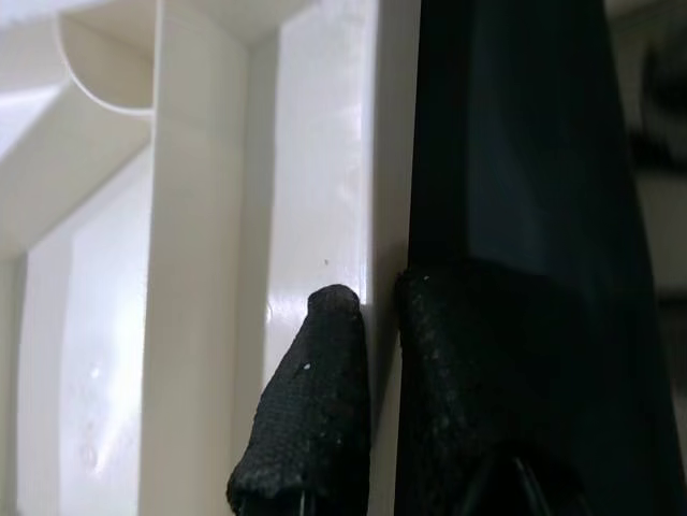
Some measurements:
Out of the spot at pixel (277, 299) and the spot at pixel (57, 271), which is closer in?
The spot at pixel (277, 299) is the nearer one.
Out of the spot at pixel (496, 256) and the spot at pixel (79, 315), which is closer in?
The spot at pixel (496, 256) is the nearer one.
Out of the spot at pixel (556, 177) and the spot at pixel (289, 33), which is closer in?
The spot at pixel (556, 177) is the nearer one.
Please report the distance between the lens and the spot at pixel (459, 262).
I'd say 4.4 in.
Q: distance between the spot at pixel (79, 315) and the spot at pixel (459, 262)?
I get 7.7 in.
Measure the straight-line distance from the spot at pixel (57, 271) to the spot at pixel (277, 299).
~6.3 in
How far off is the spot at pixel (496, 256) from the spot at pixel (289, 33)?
My estimate is 4.1 in.
